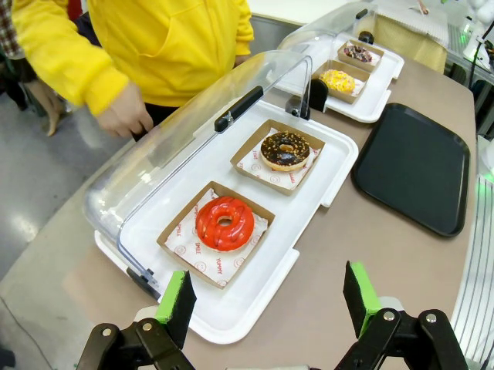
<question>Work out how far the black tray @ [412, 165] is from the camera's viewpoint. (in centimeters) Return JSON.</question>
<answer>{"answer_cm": 53.6}</answer>
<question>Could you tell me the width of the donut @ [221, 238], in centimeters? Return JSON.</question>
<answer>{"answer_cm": 8.9}</answer>
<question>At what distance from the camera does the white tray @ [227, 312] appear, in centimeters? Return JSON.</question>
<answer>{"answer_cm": 37.5}</answer>
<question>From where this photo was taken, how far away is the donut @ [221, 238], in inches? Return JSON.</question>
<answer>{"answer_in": 15.9}</answer>
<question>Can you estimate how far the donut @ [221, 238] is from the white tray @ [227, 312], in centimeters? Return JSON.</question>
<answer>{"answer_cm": 10.9}</answer>
